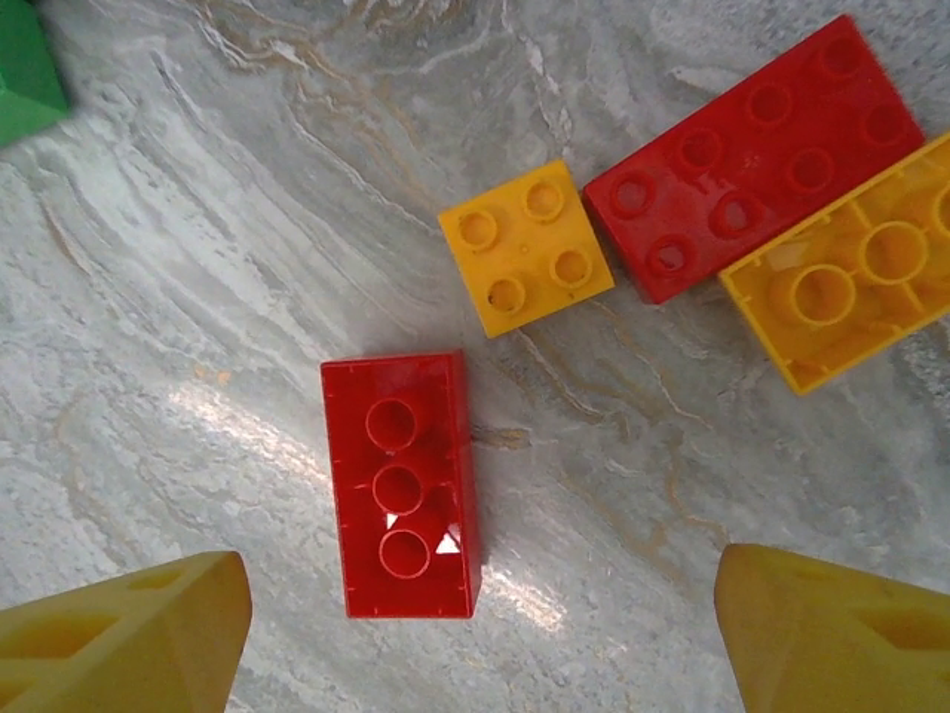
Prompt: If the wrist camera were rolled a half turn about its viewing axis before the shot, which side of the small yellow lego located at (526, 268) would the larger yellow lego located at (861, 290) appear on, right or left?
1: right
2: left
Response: 2

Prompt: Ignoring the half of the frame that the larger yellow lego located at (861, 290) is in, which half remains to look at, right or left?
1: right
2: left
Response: 2

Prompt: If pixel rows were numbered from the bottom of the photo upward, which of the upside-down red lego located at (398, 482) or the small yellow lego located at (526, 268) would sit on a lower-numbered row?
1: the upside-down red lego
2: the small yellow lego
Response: 1

